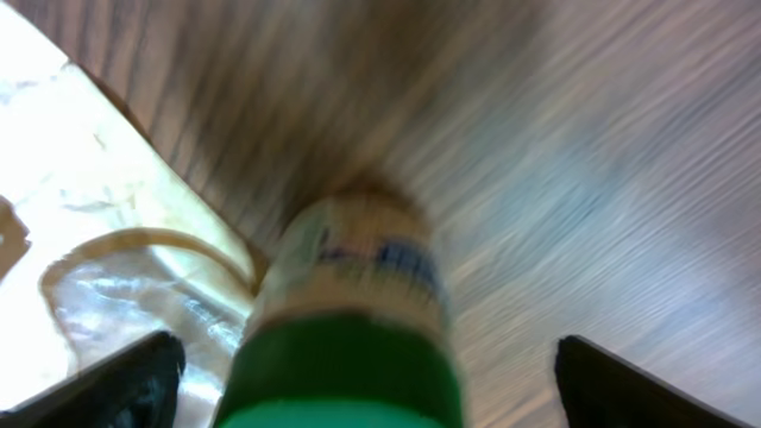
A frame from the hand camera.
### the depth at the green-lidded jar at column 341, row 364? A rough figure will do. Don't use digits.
Seventy-eight millimetres

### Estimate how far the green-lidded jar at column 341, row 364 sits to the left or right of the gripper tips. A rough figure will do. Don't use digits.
Left by seven millimetres

